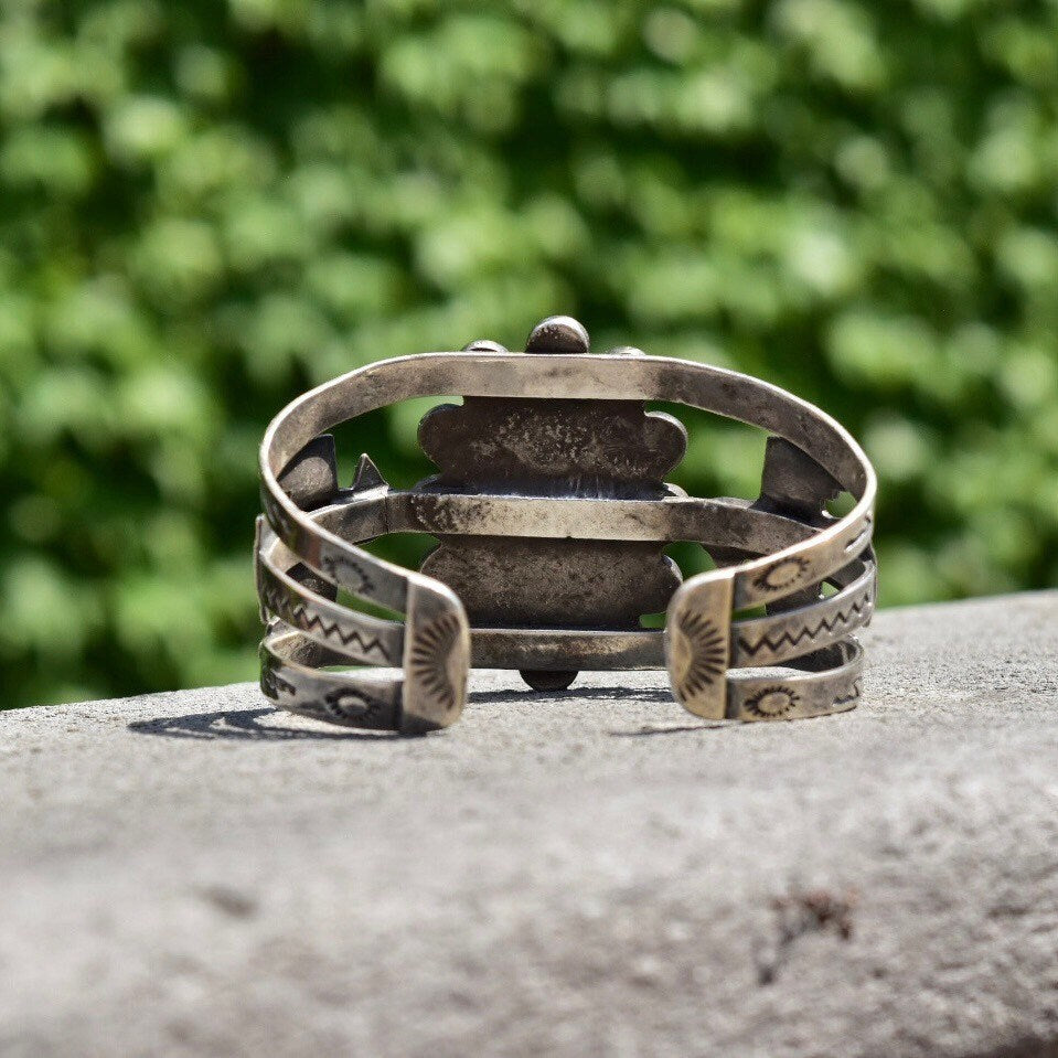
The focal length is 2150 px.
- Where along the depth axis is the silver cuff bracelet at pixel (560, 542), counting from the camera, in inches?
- 8.8 in
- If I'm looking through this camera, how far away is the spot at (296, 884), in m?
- 0.150 m
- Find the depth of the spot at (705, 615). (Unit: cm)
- 18.9 cm
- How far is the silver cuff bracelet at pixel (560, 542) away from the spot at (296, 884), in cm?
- 7.9 cm
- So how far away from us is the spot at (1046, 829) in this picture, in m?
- 0.174 m
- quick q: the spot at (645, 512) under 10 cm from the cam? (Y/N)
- N
